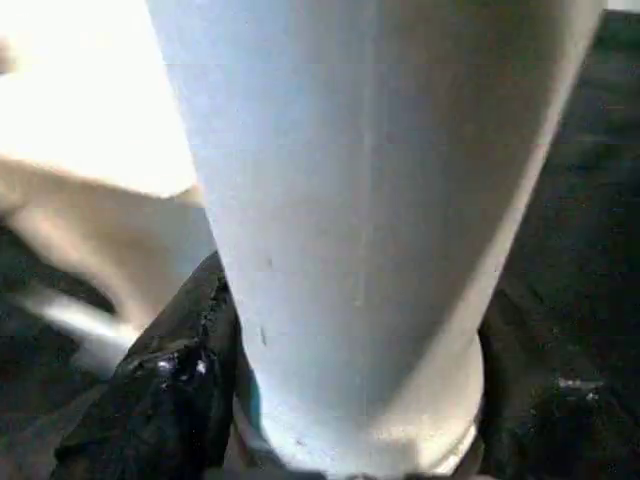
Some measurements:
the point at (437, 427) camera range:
0.075 m
